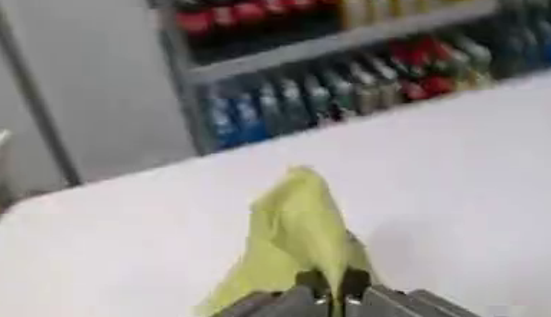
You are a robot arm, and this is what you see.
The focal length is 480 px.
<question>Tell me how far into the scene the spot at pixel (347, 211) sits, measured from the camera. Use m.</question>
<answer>Around 0.47 m.</answer>
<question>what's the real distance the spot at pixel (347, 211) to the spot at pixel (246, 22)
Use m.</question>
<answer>Approximately 0.94 m.</answer>
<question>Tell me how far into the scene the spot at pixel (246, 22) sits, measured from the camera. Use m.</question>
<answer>Roughly 1.29 m from the viewpoint.</answer>
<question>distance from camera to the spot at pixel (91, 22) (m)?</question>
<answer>It's roughly 1.80 m from the lens.</answer>
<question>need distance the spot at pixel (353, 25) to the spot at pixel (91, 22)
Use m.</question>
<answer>~1.03 m</answer>
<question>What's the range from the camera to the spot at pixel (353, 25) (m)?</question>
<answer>The depth is 1.32 m.</answer>
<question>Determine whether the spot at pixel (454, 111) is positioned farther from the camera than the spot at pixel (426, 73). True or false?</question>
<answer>False</answer>
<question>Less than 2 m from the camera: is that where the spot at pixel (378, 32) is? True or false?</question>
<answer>True</answer>
